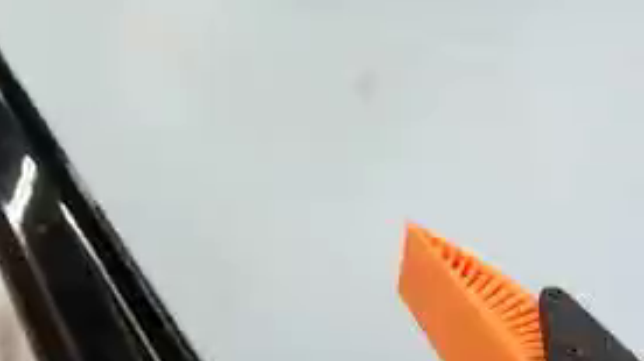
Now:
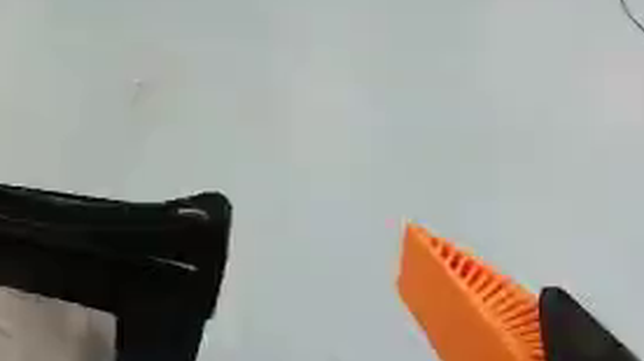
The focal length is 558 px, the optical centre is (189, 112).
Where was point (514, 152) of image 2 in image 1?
out of view
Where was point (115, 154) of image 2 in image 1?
[337, 138]
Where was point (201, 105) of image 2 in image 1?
[432, 107]
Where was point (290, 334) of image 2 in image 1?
hidden
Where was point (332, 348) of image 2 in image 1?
out of view
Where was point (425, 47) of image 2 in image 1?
out of view
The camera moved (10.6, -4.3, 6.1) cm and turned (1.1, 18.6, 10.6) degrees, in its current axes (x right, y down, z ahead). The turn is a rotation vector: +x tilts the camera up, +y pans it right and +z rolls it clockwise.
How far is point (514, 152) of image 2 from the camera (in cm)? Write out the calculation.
Match in image 1: out of view, so can't triangulate
Depth by eye ≈ 170.9 cm
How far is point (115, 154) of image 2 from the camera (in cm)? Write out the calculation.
Match in image 1: (337, 138)
Lens distortion: small
Without the rotation = (337, 138) rotated by (-1.1, -18.6, -10.6) degrees = (157, 137)
Shift in x = 157 - 115 = 42 px
Pixels from centre = 157 - 189 = -32 px
Depth = (focal length * move right - pixels from centre * move ahead) / shift = (558 * 10.6 - (-32) * 6.1) / 42 = (5914.8 - (-195.2)) / 42 = 6110 / 42 = 145.5 cm
